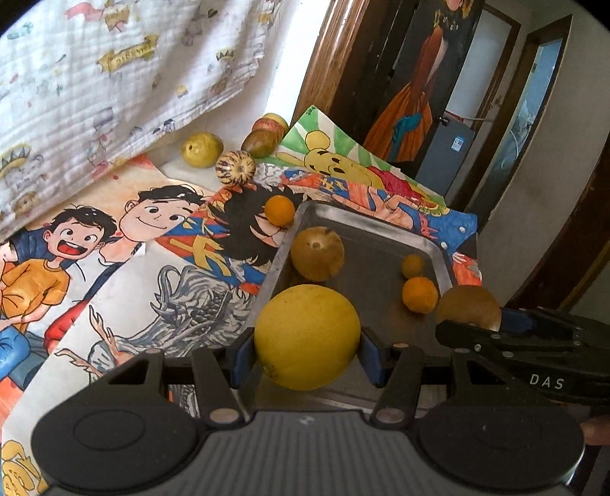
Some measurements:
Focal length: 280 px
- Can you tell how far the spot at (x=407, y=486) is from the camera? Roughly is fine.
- Around 0.04 metres.
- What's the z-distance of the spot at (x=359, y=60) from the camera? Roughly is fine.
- That's 0.56 metres.
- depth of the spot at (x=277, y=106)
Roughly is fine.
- Estimated at 0.58 metres.
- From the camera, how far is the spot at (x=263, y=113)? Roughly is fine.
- Estimated at 0.58 metres.
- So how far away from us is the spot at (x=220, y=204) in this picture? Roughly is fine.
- Looks like 0.32 metres.
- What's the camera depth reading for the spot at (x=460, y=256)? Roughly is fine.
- Depth: 0.37 metres.
